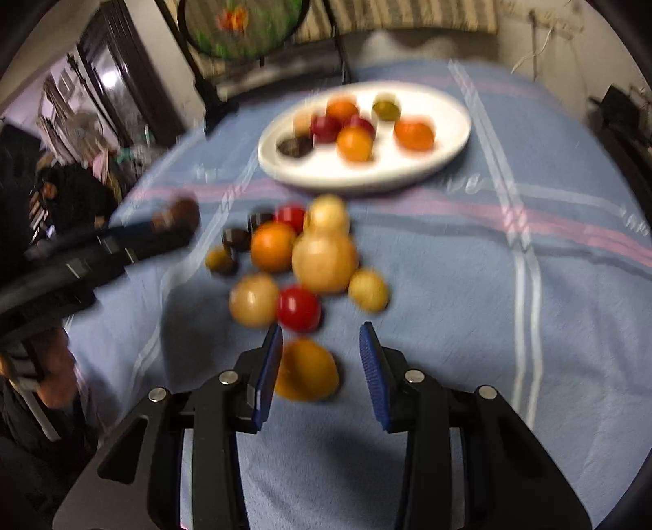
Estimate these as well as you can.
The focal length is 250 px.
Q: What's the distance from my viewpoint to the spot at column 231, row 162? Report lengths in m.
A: 0.35
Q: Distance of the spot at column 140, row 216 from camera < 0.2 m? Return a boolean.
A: false
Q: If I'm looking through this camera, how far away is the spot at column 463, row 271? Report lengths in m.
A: 0.15
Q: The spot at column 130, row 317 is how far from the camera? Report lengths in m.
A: 0.23
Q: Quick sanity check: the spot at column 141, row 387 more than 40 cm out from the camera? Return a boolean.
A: false
